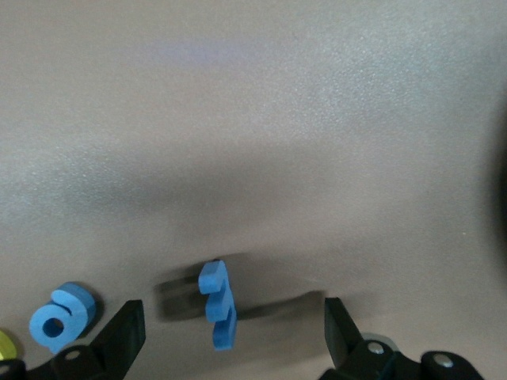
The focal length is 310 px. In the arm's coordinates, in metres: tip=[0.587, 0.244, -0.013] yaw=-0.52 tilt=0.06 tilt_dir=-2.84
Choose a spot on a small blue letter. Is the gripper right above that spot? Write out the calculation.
Small blue letter: pixel (218, 304)
Where the gripper would land: (235, 302)
Offset right in the picture ≈ -0.004 m
Offset up in the picture ≈ 0.016 m
Picture right, in the arm's axes = (cos(yaw), sin(yaw)) = (cos(-0.52), sin(-0.52)) = (0.868, -0.497)
Picture up, in the arm's axes = (-sin(yaw), cos(yaw)) = (0.497, 0.868)
Move = offset right · picture right + offset up · picture up = -0.004 · (0.868, -0.497) + 0.016 · (0.497, 0.868) = (0.004, 0.016) m
New position = tip + move = (0.587, 0.244) + (0.004, 0.016) = (0.591, 0.260) m
Distance to move = √(0.004² + 0.016²) = 0.016 m
Lined up (within 0.02 m)? 0.016 < 0.02, so yes
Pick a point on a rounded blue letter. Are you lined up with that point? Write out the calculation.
Rounded blue letter: pixel (62, 316)
Where the gripper would land: (235, 302)
Offset right in the picture ≈ -0.083 m
Offset up in the picture ≈ 0.002 m
Picture right, in the arm's axes = (cos(yaw), sin(yaw)) = (cos(-0.52), sin(-0.52)) = (0.868, -0.497)
Picture up, in the arm's axes = (-sin(yaw), cos(yaw)) = (0.497, 0.868)
Move = offset right · picture right + offset up · picture up = -0.083 · (0.868, -0.497) + 0.002 · (0.497, 0.868) = (-0.071, 0.043) m
New position = tip + move = (0.587, 0.244) + (-0.071, 0.043) = (0.516, 0.287) m
Distance to move = √((-0.071)² + 0.043²) = 0.083 m
Lined up (within 0.02 m)? 0.083 ≥ 0.02, so no
